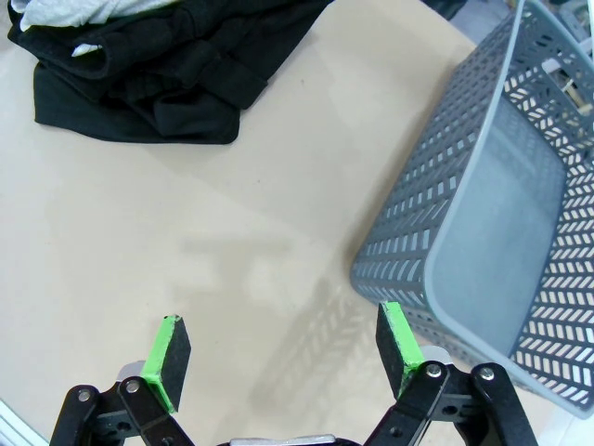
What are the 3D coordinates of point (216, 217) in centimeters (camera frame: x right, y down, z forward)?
(-6.0, -0.9, 24.7)

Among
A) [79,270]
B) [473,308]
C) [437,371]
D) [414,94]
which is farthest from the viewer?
[414,94]

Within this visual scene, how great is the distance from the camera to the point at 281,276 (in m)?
0.251

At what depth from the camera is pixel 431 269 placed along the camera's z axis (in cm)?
13.9

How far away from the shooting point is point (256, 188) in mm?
255

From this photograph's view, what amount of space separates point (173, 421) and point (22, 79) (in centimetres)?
33.5

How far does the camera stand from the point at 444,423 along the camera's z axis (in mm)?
265

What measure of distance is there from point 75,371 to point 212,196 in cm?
18.0

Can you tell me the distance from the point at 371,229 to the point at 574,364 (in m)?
0.226

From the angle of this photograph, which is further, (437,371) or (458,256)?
(458,256)

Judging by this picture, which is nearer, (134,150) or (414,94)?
(134,150)

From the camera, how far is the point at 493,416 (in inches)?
2.84

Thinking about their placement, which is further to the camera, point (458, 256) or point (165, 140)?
point (458, 256)

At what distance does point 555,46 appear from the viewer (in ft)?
0.729

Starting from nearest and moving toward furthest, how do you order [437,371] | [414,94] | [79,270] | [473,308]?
[437,371]
[79,270]
[473,308]
[414,94]

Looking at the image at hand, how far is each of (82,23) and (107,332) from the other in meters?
0.217

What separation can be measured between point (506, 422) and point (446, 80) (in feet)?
1.099

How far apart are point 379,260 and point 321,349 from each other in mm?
88

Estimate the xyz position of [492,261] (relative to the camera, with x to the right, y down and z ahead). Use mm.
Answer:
(188, 31, 287)

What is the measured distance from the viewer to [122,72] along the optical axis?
186 mm

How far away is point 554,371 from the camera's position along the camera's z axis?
0.723 ft

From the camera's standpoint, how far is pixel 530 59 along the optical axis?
0.836ft

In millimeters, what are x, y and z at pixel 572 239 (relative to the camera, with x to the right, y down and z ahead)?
(300, 11, 281)
